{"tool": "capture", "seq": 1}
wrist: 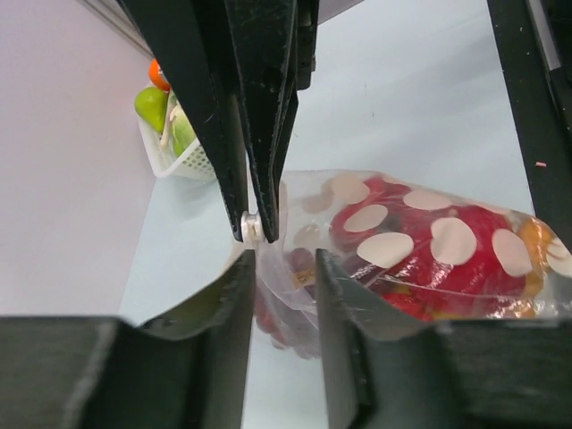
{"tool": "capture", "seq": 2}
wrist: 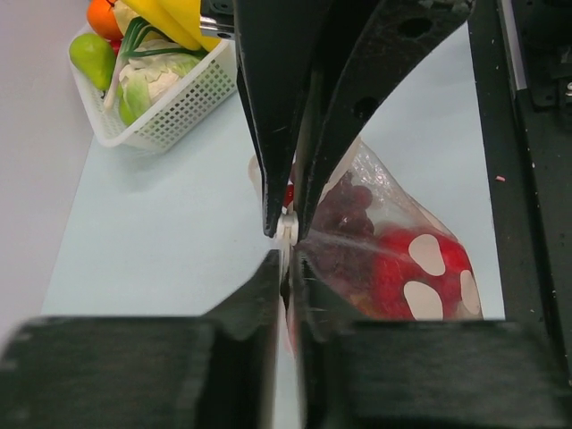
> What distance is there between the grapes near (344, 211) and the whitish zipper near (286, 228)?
0.076 meters
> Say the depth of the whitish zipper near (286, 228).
0.165 meters
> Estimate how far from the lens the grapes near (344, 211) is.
0.231 meters
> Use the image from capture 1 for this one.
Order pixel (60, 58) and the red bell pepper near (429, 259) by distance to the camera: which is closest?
the red bell pepper near (429, 259)
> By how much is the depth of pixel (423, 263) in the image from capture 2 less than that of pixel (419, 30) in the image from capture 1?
0.292 meters
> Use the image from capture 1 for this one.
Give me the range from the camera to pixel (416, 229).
0.214 meters
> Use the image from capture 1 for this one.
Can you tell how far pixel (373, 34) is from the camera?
0.573 meters
